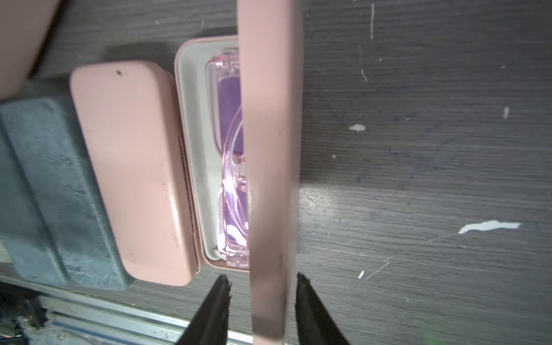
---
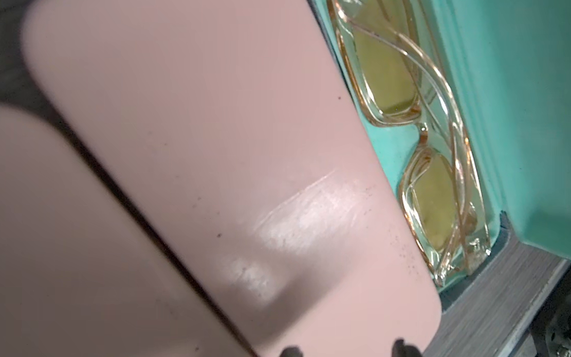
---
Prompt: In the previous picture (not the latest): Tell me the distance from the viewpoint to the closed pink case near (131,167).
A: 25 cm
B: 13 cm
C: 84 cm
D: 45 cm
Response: B

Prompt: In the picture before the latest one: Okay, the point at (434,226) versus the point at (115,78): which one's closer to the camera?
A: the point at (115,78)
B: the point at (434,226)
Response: A

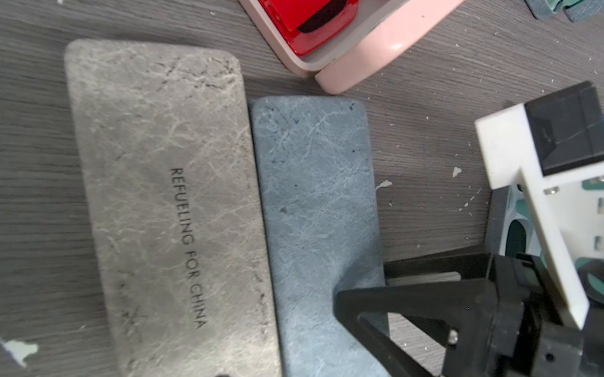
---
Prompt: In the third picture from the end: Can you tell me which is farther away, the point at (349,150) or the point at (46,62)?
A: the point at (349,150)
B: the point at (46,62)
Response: B

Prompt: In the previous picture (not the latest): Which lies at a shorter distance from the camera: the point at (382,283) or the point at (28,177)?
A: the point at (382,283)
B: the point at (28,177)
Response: B

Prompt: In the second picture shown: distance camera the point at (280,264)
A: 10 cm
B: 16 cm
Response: A

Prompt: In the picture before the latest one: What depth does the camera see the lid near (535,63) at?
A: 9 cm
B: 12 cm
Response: B

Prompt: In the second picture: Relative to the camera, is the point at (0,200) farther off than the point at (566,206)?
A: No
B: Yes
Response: A

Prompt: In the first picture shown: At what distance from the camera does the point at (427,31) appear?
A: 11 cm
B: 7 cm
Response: A

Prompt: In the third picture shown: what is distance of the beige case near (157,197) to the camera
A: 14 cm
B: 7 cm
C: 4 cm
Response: A

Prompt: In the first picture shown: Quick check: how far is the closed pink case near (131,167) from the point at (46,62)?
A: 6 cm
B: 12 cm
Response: B

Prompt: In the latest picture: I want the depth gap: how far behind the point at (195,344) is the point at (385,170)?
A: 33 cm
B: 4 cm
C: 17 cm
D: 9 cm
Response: D

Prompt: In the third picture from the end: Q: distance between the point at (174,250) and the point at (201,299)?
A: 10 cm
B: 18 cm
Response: A

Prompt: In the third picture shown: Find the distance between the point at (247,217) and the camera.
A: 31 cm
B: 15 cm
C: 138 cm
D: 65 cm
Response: B

